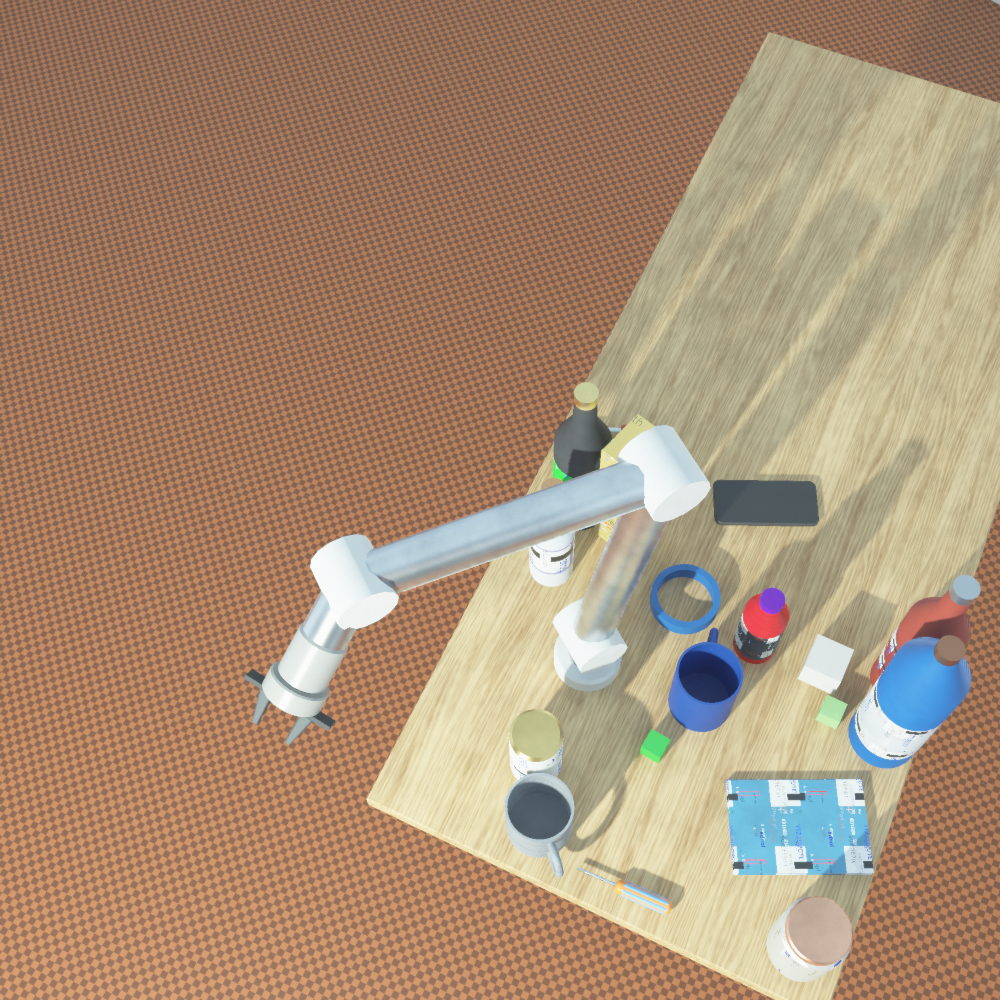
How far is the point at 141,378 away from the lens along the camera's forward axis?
304.7cm

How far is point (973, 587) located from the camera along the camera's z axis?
4.722ft

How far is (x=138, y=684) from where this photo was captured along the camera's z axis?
8.837 feet

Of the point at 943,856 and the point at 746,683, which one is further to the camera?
the point at 943,856

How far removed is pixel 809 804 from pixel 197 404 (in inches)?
73.48

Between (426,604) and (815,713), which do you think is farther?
(426,604)

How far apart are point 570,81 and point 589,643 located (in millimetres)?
2258

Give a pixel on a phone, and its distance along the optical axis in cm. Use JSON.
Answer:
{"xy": [765, 503], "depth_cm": 182.2}

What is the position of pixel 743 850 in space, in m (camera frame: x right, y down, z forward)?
(0.301, 0.433, 1.598)

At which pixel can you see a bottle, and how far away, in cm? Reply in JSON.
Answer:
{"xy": [761, 626], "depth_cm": 162.1}

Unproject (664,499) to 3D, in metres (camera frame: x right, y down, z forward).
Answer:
(0.164, -0.001, 1.293)

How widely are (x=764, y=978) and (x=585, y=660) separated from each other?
1.411 ft

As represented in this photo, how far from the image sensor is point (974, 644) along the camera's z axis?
8.830 ft

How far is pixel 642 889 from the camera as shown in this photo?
1.576 meters

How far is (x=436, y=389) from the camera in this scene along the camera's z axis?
301.3 centimetres

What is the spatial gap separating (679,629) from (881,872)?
1049 millimetres

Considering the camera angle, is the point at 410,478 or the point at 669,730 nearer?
the point at 669,730

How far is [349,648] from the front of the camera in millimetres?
2720

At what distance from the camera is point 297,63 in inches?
138.16
